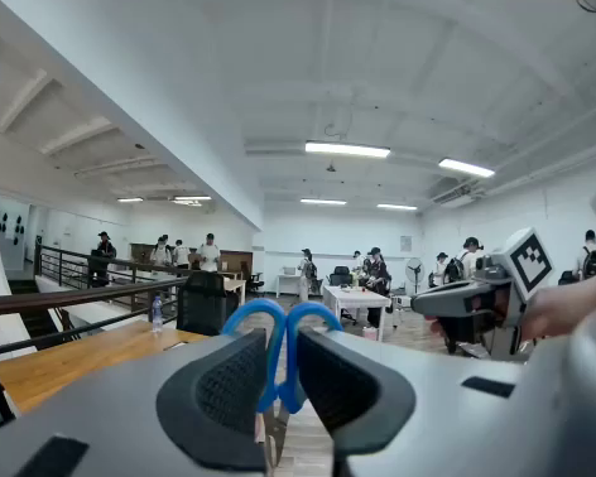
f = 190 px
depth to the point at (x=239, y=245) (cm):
583.7
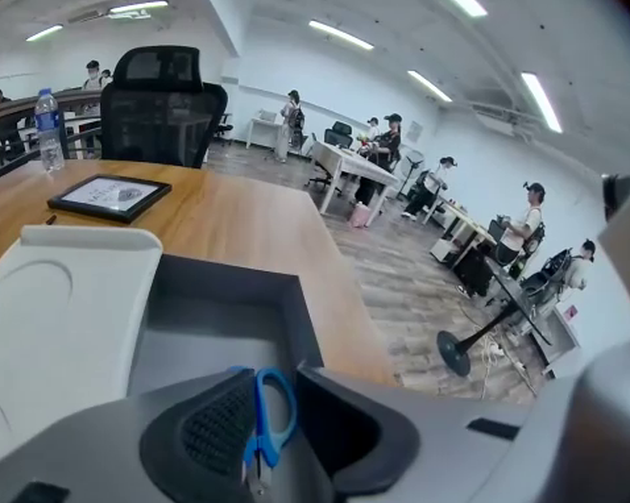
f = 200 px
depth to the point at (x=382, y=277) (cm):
194.9
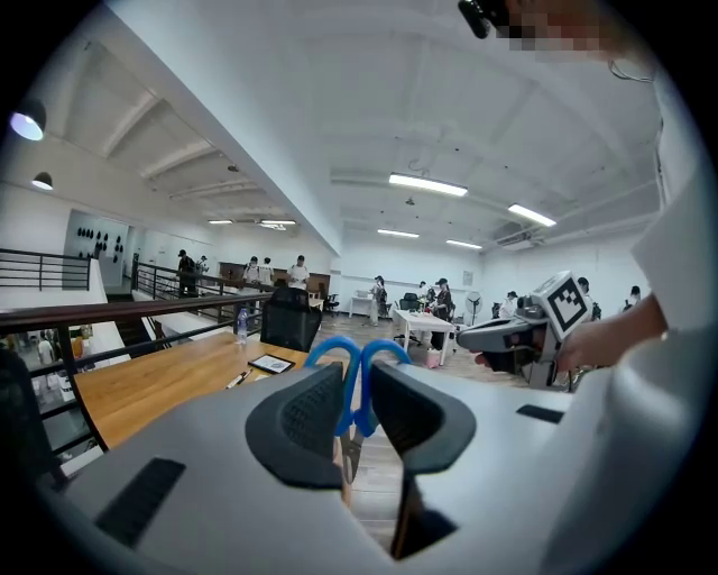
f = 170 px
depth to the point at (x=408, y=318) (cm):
289.2
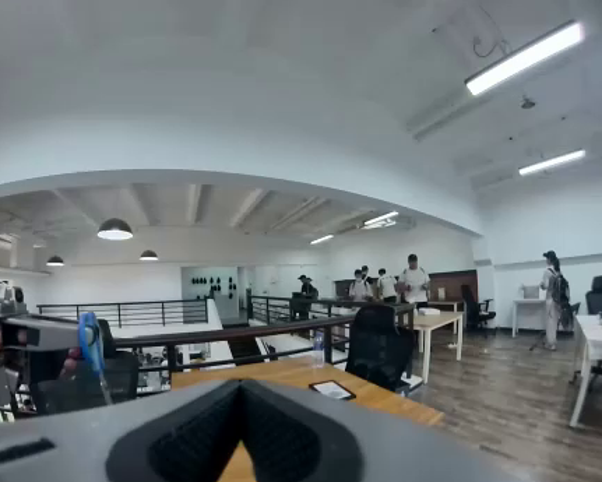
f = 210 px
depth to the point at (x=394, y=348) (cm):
115.1
